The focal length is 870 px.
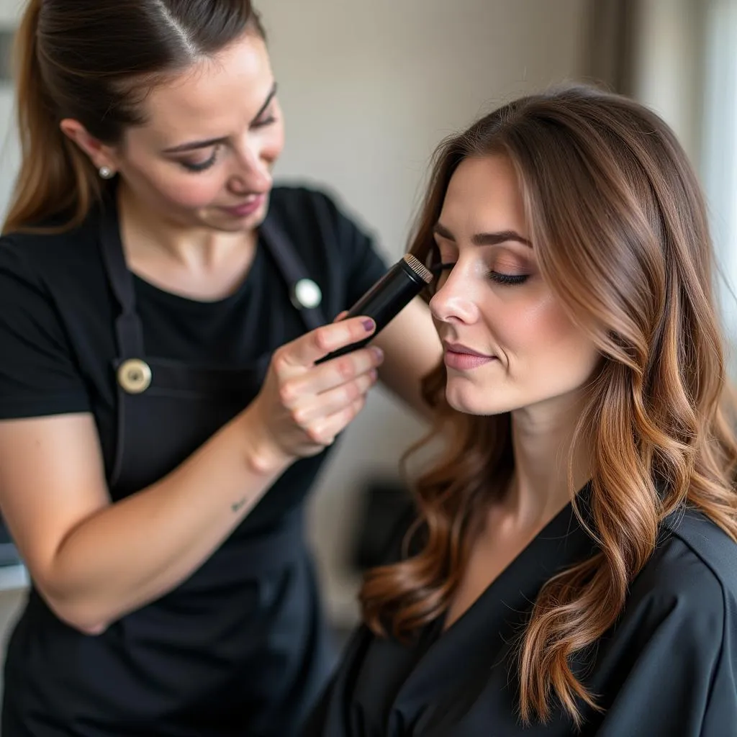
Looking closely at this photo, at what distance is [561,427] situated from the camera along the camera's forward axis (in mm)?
972

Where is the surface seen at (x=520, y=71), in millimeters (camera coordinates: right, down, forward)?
(467, -910, 2668)

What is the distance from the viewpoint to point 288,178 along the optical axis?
106 inches

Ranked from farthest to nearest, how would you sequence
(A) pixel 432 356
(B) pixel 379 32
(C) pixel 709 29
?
(B) pixel 379 32
(C) pixel 709 29
(A) pixel 432 356

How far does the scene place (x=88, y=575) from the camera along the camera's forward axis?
99 centimetres

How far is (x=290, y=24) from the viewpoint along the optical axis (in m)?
2.57

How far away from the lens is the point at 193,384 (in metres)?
1.12

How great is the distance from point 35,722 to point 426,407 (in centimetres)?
66

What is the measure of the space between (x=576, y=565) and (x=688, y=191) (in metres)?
0.40

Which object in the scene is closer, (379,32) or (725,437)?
(725,437)

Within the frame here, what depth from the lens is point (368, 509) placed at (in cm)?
268

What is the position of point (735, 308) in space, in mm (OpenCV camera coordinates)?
(515, -84, 1223)

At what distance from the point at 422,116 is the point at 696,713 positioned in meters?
2.21

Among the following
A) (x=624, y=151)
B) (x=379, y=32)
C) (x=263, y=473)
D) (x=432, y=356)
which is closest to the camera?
(x=624, y=151)

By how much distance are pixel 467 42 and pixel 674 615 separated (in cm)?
224

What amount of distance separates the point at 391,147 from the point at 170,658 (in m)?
1.91

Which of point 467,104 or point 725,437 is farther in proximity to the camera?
point 467,104

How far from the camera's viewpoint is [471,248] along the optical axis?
2.91 ft

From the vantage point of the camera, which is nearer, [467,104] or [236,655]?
[236,655]

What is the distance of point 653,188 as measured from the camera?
844 millimetres

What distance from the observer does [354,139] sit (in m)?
2.68

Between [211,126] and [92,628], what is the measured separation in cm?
62

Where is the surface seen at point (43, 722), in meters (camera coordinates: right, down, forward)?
(-0.42, 0.46, 1.13)
